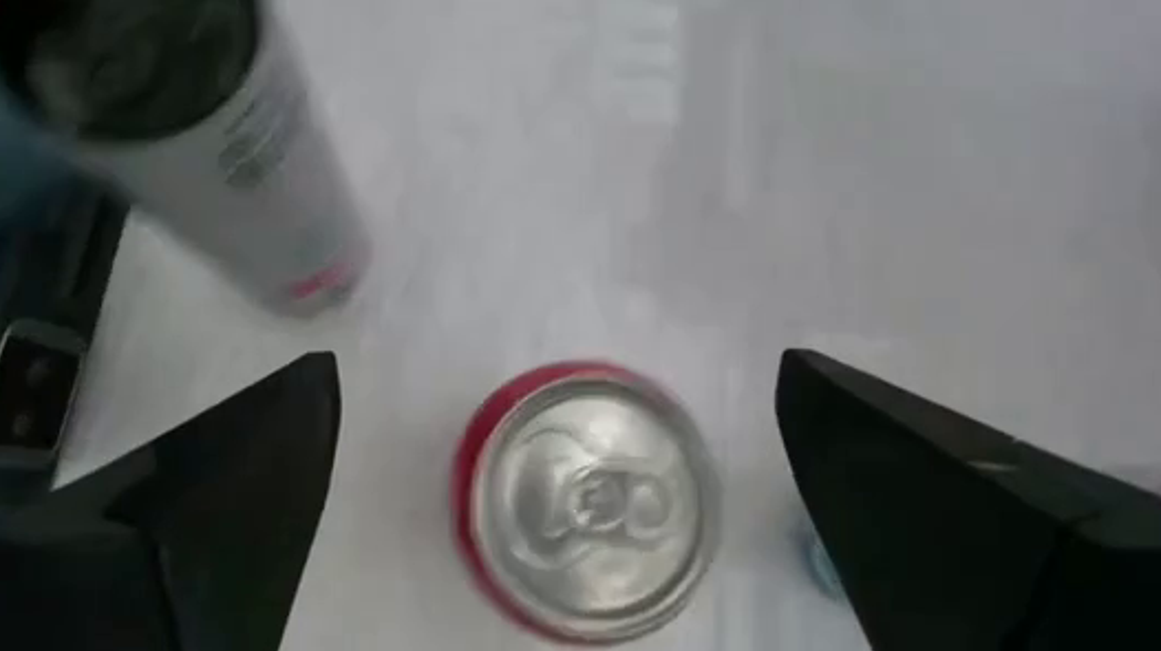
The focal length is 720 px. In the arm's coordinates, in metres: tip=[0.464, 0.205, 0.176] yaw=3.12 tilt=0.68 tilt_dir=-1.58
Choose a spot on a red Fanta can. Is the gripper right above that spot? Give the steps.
Red Fanta can: pixel (594, 499)
Going straight down, the gripper lands at: (552, 431)
Gap right in the image ≈ 0.009 m
Gap up in the image ≈ -0.014 m
Image right, in the arm's axes = (cos(yaw), sin(yaw)) = (cos(3.12), sin(3.12)) = (-1.000, 0.022)
Image up, in the arm's axes = (-sin(yaw), cos(yaw)) = (-0.022, -1.000)
Move = gap right * image right + gap up * image up = 0.009 * (-1.000, 0.022) + (-0.014) * (-0.022, -1.000) = (-0.009, 0.014) m
Target = tip + move = (0.464, 0.205) + (-0.009, 0.014) = (0.455, 0.219) m
Length of the move = sqrt((-0.009)^2 + 0.014^2) = 0.017 m
Lined up (within 0.02 m)? 0.017 < 0.02, so yes
